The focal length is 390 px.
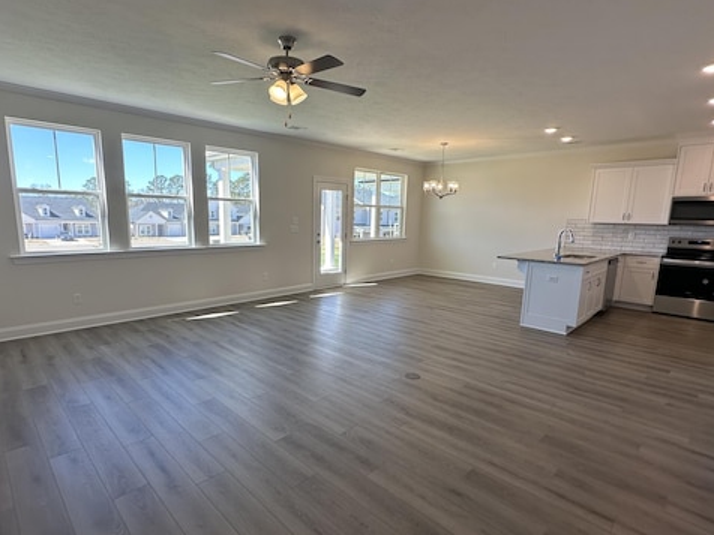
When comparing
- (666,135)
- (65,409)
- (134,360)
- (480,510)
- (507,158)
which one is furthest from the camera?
(507,158)

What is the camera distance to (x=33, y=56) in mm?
3196

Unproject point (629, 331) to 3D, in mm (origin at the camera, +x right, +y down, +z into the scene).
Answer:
(3504, 853, 5240)

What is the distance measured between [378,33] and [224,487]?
120 inches

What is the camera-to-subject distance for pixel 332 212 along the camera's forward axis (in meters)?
7.71

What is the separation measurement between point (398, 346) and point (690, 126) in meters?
4.87

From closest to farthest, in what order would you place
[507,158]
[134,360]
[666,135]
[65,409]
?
[65,409] → [134,360] → [666,135] → [507,158]

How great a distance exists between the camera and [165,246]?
5.30 m

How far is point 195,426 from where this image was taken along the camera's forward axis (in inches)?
101

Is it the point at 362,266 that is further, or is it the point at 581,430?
the point at 362,266

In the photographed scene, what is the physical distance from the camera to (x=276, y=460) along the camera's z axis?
7.38ft

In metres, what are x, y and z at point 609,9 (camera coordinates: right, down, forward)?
(1.50, -1.53, 2.49)

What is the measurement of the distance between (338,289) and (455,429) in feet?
16.1

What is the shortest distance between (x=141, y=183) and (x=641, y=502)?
5.74 m

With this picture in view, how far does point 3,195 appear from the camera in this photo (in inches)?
155

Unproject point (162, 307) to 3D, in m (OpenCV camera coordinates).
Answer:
(-2.77, 0.58, 5.32)

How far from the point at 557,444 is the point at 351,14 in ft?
10.1

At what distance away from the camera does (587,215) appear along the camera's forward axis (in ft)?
23.7

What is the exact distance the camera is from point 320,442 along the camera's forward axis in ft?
8.05

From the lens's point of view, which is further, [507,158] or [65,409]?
[507,158]

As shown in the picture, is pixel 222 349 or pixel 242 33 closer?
pixel 242 33

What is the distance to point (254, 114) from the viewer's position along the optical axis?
198 inches

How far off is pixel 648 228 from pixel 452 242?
11.8 feet
